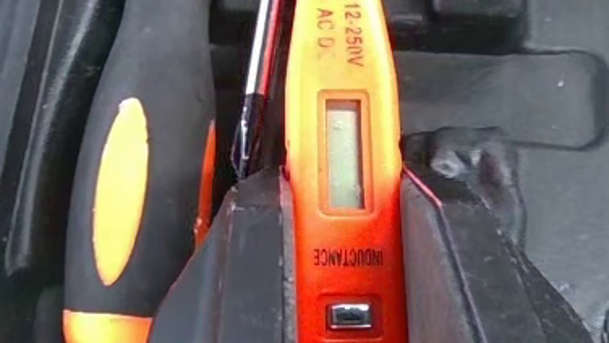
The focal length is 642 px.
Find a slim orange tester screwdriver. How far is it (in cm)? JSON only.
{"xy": [342, 119], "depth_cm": 9.4}
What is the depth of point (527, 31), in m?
0.125
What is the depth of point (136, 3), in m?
0.119
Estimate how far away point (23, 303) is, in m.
0.112
